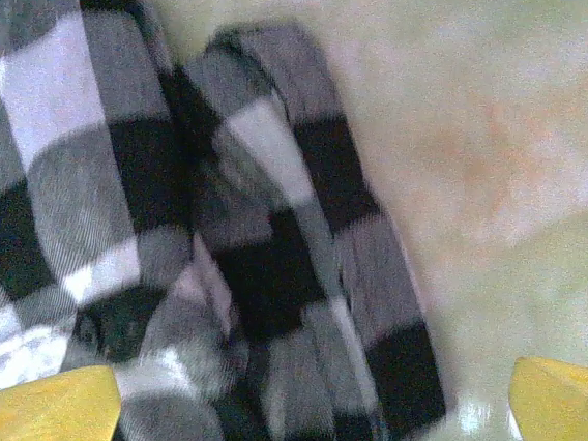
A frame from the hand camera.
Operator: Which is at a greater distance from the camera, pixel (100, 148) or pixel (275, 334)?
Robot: pixel (275, 334)
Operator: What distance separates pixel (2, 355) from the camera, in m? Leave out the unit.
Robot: 0.164
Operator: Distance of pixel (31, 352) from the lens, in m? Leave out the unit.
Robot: 0.159
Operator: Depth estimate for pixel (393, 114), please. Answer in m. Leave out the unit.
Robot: 0.143
